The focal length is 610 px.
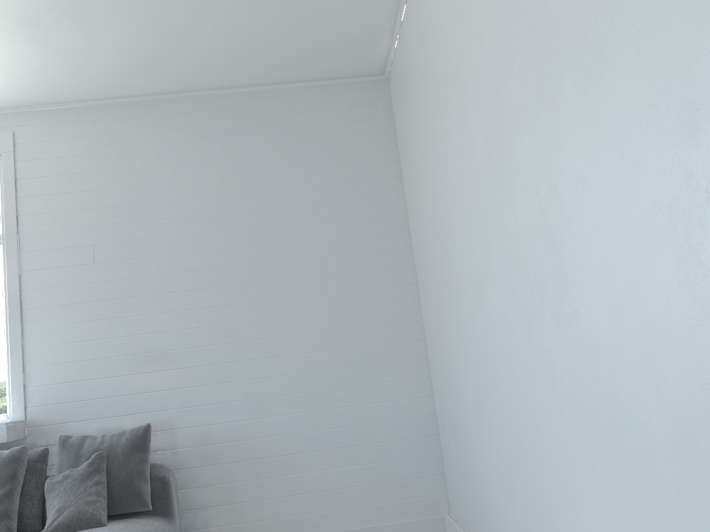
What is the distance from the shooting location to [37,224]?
4.80 meters

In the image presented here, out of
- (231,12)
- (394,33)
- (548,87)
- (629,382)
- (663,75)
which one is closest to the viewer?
(663,75)

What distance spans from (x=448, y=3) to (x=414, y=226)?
1908mm

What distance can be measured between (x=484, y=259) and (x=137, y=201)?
120 inches

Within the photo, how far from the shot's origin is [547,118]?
6.86ft

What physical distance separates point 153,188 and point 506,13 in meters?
3.37

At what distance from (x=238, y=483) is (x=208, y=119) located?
9.45 ft

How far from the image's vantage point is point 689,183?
4.52ft

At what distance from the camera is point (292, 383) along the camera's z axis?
4.72 meters

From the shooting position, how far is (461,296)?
353cm

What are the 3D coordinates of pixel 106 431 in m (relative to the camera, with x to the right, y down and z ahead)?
(-1.85, 1.15, 4.58)

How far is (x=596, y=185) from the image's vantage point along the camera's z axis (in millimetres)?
1802

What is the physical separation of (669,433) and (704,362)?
27 cm

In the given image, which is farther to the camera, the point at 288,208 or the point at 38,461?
the point at 288,208

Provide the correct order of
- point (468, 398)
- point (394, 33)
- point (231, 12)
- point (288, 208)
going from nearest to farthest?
point (468, 398) → point (231, 12) → point (394, 33) → point (288, 208)

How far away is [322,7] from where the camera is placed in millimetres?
4094

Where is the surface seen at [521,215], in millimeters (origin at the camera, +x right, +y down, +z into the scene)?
(660, -243, 2433)

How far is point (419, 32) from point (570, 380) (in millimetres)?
2554

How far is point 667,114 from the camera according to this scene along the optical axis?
143 centimetres

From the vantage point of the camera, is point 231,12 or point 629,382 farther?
point 231,12

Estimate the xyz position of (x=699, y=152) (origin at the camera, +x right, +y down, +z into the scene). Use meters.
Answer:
(0.75, -0.27, 1.33)

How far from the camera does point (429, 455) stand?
470 centimetres
